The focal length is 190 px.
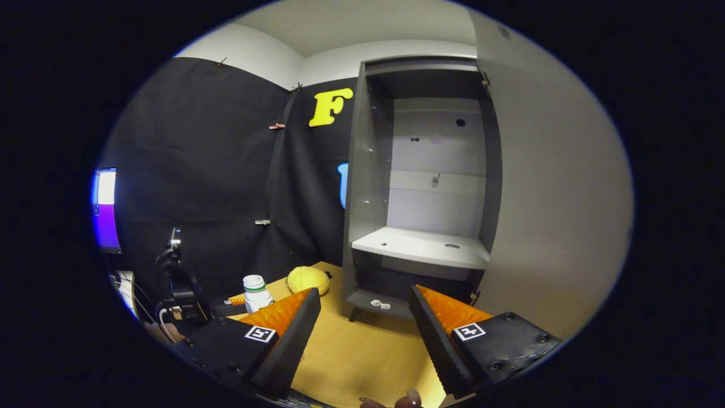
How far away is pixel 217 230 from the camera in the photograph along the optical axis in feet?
2.311

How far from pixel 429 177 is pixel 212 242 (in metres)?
1.045

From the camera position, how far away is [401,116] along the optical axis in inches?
23.81

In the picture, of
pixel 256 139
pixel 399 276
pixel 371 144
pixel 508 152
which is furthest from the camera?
pixel 256 139

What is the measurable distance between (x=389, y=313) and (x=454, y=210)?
0.397 meters

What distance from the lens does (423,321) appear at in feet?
0.308

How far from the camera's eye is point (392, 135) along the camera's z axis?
23.80 inches

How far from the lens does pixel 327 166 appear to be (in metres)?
0.882

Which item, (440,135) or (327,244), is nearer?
(440,135)

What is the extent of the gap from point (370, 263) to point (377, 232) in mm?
123

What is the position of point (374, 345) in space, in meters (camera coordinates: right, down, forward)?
(0.030, 0.416, 0.351)

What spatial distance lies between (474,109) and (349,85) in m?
0.731

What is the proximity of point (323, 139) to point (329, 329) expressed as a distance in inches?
38.05

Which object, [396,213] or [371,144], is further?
[396,213]

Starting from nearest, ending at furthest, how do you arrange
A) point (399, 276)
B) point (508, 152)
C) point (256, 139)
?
point (508, 152), point (399, 276), point (256, 139)

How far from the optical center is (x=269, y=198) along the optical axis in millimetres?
963

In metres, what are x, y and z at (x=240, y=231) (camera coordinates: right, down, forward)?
(-0.671, 0.143, 0.817)

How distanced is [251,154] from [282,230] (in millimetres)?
542

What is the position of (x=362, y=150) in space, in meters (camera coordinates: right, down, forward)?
(-0.002, -0.164, 0.432)

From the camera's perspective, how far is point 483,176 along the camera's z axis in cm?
48.2

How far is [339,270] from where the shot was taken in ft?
2.633

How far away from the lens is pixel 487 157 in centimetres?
44.8
